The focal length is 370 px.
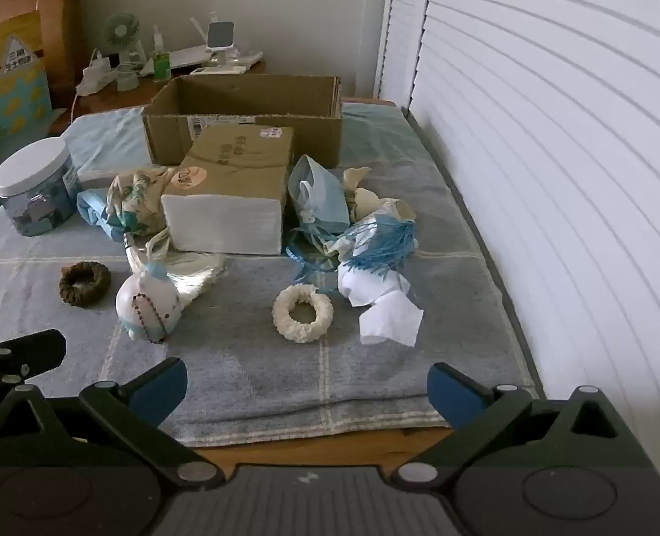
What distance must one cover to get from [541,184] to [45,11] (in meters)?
1.112

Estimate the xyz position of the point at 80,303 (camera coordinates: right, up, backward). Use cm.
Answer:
(-19.8, -2.7, -25.0)

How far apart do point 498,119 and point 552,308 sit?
0.189 m

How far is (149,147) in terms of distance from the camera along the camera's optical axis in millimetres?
380

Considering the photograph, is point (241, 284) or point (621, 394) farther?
point (241, 284)

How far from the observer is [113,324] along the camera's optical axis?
24.8 centimetres

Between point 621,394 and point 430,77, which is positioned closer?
point 621,394

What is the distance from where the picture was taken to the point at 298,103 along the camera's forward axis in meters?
0.476

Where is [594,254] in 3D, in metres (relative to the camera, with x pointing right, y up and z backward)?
(0.173, 0.010, -0.200)

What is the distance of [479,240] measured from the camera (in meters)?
0.358

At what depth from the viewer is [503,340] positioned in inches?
10.46

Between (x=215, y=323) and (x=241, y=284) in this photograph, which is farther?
(x=241, y=284)

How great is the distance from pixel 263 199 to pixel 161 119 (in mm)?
193

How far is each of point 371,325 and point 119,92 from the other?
2.944 ft

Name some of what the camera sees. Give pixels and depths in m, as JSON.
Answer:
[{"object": "cream scrunchie", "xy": [302, 318], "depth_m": 0.268}]

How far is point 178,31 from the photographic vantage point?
0.862 meters

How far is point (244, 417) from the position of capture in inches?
8.24

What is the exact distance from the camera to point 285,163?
1.009 ft
